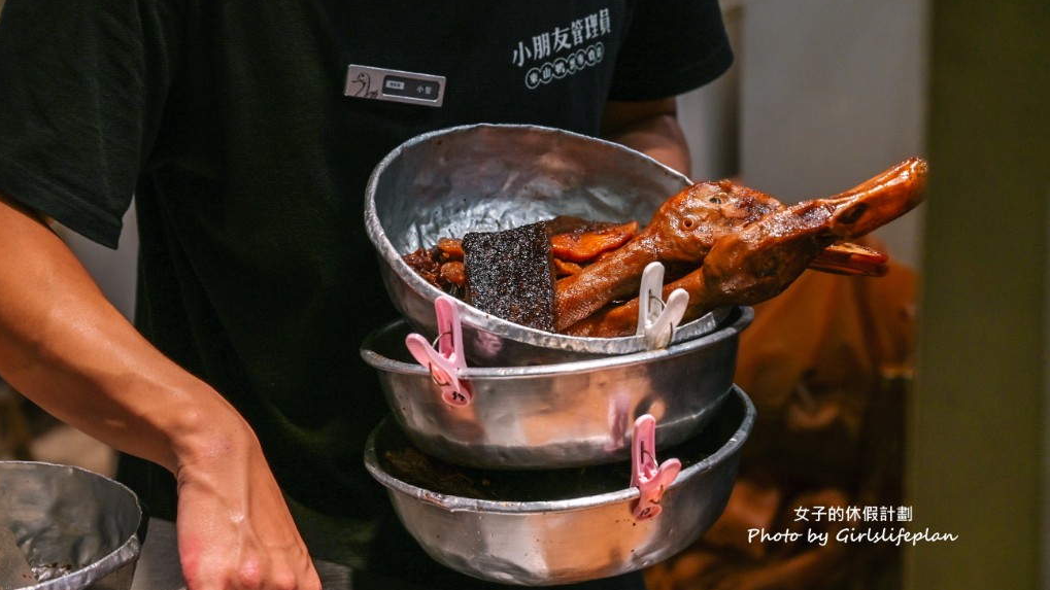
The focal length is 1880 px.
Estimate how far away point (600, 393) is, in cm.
113.3
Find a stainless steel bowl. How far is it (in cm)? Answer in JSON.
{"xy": [555, 520], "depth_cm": 113.4}
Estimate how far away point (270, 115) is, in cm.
133.4
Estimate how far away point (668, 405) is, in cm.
116.0
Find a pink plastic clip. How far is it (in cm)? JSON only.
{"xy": [444, 353], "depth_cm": 114.3}
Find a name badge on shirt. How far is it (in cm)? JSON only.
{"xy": [395, 85], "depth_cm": 135.2}
